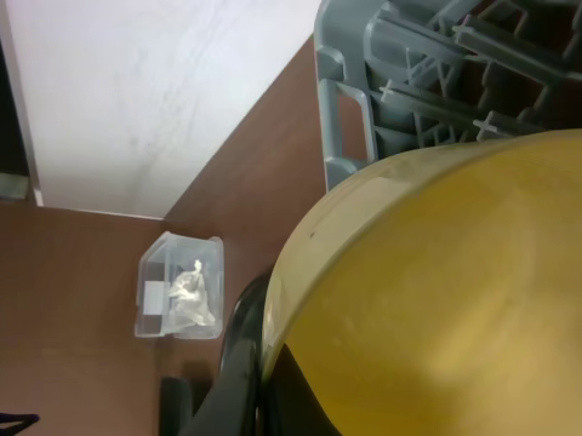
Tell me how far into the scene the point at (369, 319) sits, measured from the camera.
Roughly 0.14 m.

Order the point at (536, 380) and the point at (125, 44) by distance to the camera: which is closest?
The point at (536, 380).

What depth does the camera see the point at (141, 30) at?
Roughly 0.50 m.

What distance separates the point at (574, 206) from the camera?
Roughly 0.12 m.

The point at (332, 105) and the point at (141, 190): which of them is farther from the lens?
The point at (141, 190).

